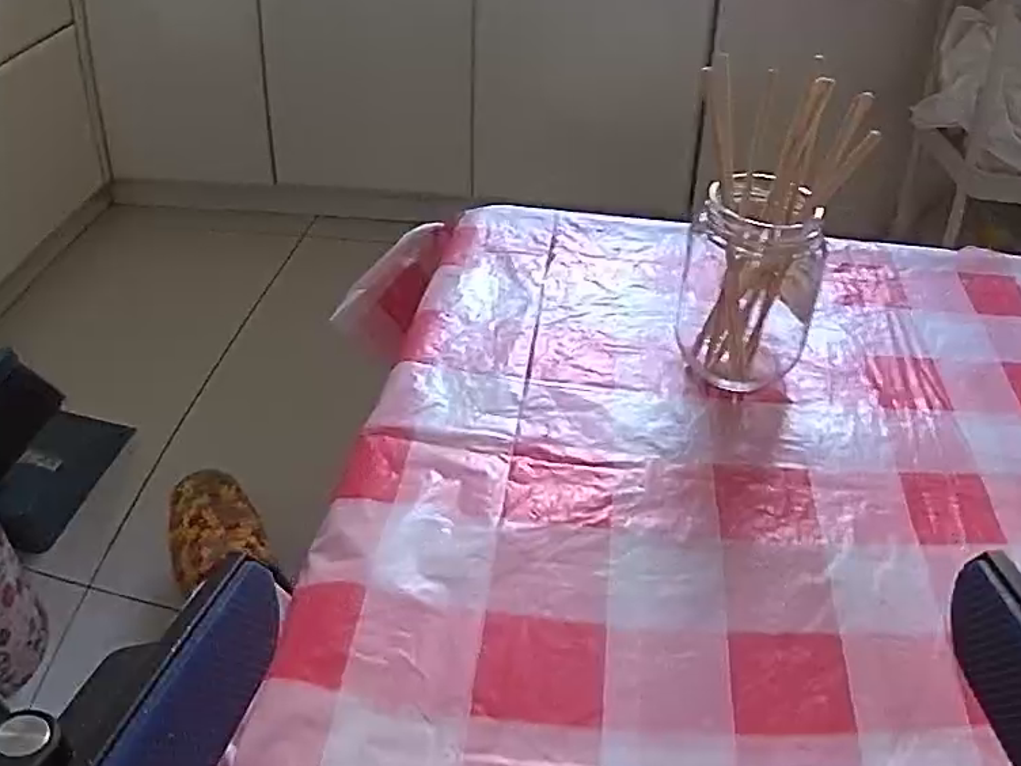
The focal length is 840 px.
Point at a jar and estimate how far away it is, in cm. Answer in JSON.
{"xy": [748, 291], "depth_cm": 47.8}
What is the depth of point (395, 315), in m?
0.71
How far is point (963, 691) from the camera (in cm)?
34.0
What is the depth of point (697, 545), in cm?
41.2
